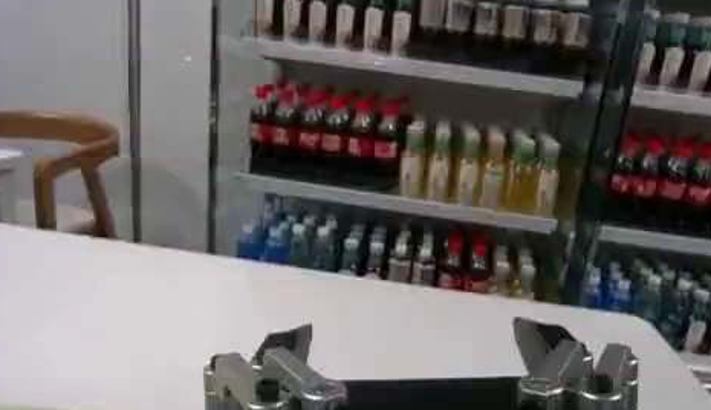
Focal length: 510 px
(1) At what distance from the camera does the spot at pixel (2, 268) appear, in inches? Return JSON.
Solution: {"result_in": 24.2}
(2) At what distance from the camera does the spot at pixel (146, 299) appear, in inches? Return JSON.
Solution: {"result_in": 22.5}
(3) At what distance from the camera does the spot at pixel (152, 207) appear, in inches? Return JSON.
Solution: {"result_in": 86.2}
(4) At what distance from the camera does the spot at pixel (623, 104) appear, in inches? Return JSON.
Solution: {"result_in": 44.7}
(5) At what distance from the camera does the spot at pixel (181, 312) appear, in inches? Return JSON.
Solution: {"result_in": 21.6}
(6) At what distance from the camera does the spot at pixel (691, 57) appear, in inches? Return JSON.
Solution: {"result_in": 47.5}
